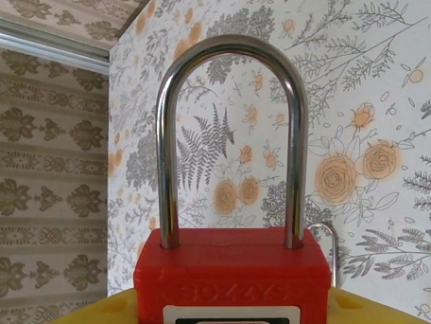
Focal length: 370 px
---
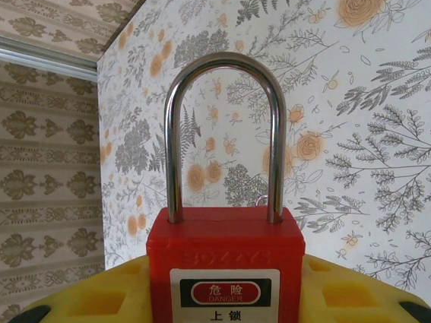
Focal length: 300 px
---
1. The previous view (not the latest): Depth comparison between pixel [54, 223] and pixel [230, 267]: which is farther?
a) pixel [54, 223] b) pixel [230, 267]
a
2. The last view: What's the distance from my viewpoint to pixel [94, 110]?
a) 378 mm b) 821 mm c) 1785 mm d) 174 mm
b
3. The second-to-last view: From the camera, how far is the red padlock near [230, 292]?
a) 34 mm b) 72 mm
b
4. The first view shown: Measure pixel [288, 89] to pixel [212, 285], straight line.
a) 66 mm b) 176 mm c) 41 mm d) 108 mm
c
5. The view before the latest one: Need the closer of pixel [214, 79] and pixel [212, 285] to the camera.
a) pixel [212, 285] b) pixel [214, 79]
a
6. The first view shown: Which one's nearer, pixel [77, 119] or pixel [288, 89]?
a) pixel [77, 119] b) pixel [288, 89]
b
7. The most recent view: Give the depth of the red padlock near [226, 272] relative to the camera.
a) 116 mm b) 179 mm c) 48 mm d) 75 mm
d
